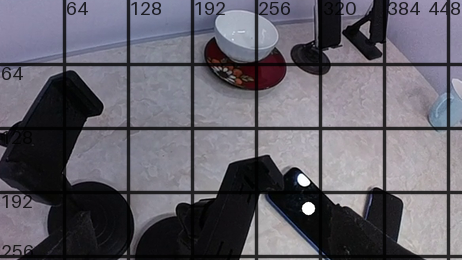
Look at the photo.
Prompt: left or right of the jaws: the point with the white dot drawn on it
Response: right

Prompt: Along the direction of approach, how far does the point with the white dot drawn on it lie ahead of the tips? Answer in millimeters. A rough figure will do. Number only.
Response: 180

